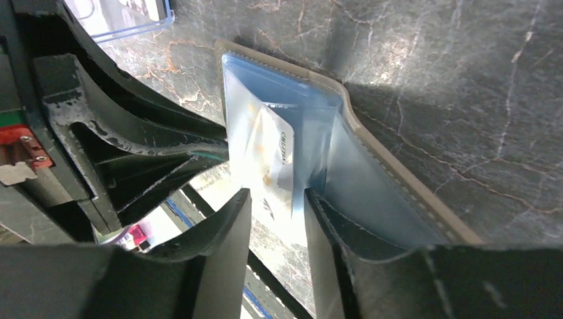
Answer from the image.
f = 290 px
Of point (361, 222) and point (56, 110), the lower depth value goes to point (56, 110).
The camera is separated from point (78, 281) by 0.03 metres.
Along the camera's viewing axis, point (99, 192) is 0.11 metres out.
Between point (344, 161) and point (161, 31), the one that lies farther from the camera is point (161, 31).
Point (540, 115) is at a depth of 0.07 metres.
